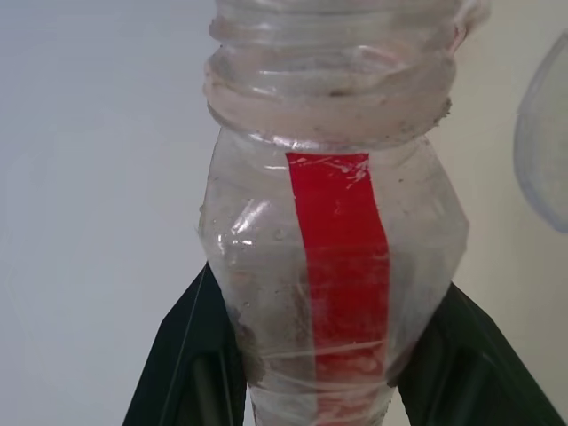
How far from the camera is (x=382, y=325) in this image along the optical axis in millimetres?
62

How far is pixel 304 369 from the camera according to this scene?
2.59 inches

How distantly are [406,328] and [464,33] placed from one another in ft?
1.21

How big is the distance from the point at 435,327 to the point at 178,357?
0.151ft

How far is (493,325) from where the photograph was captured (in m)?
0.07

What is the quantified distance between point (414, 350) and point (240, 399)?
0.119 ft

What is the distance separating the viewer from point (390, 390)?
0.07 meters

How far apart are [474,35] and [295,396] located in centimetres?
38.1

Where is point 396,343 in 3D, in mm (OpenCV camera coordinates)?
(21, 24, 65)

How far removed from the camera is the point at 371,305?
0.06 metres

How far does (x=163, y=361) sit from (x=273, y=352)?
1.9 centimetres

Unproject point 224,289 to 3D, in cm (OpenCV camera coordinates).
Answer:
(-1.1, 1.4, 6.5)

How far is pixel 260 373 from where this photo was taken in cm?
6.9

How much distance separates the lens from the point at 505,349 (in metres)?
0.06

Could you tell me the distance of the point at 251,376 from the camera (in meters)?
0.07

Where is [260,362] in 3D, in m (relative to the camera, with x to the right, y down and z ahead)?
(-0.005, 0.028, 0.067)

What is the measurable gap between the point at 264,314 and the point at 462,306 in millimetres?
38

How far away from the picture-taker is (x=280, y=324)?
62 mm
